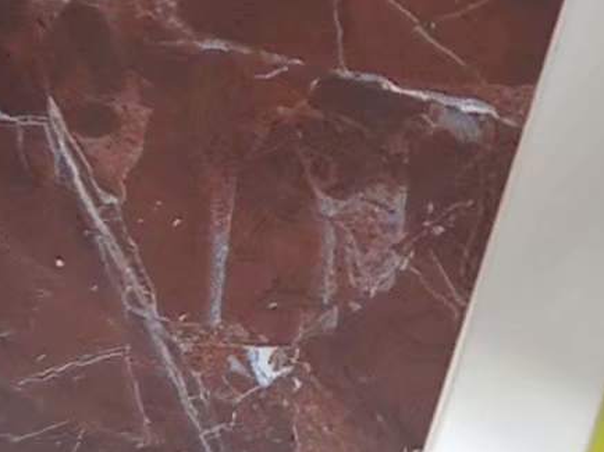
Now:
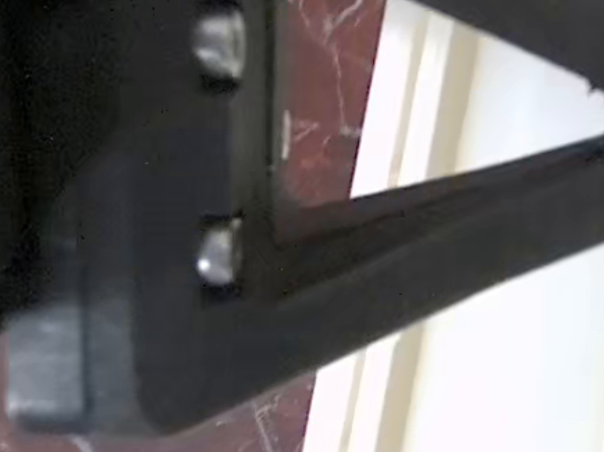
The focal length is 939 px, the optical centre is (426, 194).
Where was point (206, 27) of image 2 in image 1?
moved
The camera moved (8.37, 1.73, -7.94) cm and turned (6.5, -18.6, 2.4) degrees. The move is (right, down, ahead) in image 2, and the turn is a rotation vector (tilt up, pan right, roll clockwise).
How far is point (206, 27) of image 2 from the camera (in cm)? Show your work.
In image 1: it moved, so can't triangulate
Estimated depth ≈ 9.5 cm
